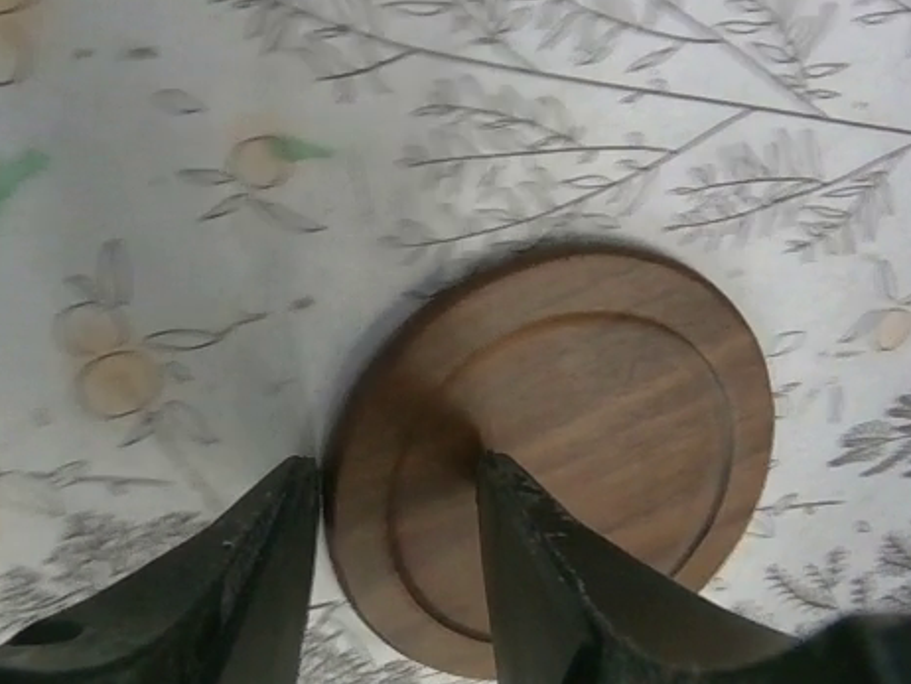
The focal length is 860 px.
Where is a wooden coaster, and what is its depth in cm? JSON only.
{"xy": [574, 365], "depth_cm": 15.3}
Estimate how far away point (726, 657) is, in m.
0.067
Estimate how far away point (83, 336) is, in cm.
13.2
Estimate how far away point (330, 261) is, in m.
0.138
